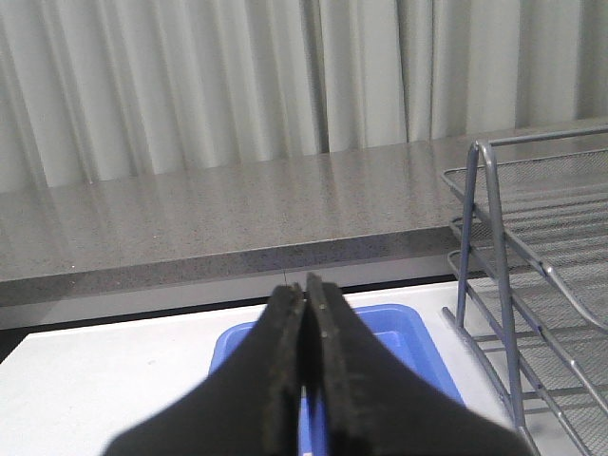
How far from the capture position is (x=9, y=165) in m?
1.309

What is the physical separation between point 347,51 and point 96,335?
878 mm

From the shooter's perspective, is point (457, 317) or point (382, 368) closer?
point (382, 368)

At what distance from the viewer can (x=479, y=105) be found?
1.253 m

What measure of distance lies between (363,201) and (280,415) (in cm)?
78.7

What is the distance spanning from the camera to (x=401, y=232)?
0.700 metres

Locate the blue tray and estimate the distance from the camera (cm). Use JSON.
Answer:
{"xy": [404, 334], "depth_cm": 59.8}

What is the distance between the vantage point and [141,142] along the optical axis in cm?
128.9

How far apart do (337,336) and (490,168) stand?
1.210 ft

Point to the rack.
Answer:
(532, 286)

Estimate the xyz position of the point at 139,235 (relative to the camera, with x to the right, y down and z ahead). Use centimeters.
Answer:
(-29.6, 5.0, 83.4)

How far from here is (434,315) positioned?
64.5 centimetres

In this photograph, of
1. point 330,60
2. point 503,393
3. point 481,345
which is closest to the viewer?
point 503,393

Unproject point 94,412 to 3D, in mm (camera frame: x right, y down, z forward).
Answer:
(-246, 241, 550)

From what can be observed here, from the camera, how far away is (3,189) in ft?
4.328

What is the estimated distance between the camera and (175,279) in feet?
2.366

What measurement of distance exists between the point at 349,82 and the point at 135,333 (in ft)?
2.697

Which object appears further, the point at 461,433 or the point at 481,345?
the point at 481,345

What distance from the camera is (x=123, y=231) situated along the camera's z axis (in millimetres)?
868
